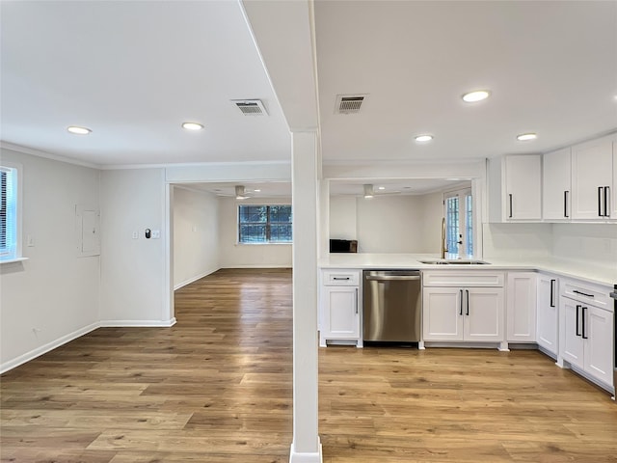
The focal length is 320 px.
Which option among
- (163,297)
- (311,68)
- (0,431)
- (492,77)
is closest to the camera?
(311,68)

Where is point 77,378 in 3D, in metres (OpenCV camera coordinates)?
(-2.10, 1.34, 2.91)

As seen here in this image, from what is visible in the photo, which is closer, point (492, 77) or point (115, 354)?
point (492, 77)

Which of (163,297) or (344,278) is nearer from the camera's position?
(344,278)

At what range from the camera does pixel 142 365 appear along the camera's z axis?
3.20m

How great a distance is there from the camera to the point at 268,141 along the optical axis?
10.2 feet

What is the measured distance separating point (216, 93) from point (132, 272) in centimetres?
336

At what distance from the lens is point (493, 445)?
2.00 metres

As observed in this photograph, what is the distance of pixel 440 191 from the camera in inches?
293

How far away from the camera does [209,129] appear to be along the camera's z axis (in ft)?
8.84

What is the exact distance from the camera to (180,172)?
431 cm

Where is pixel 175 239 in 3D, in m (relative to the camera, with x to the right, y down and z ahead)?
(-2.79, 0.17, 6.72)

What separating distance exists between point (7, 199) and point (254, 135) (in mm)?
2532

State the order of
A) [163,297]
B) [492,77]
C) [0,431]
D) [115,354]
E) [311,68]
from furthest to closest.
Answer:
[163,297]
[115,354]
[0,431]
[492,77]
[311,68]

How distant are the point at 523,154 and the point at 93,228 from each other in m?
5.33

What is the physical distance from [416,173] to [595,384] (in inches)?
104

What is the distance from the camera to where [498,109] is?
86.0 inches

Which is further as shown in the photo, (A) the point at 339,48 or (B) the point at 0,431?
(B) the point at 0,431

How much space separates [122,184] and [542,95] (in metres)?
4.62

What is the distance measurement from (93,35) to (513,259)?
4358 mm

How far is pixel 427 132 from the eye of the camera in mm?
2768

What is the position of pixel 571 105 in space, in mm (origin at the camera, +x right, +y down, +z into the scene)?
(1737, -832, 2115)

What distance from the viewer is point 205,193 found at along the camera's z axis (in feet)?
27.2
